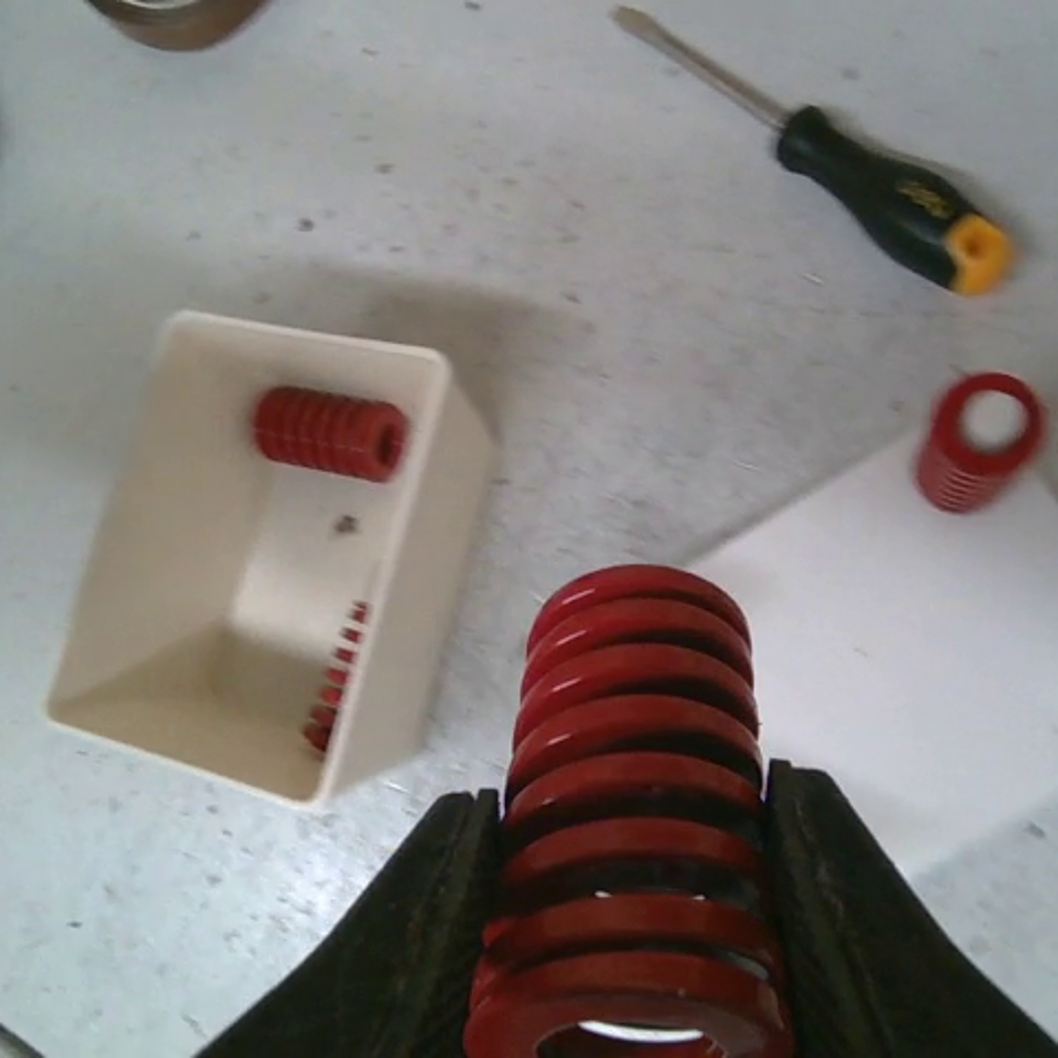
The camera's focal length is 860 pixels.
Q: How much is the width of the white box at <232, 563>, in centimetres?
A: Looks like 11.9 centimetres.
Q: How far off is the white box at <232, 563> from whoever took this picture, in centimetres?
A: The white box at <232, 563> sits about 34.0 centimetres away.
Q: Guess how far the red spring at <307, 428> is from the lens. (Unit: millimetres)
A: 321 millimetres.
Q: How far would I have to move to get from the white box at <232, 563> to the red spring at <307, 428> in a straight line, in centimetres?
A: Looks like 6.6 centimetres.
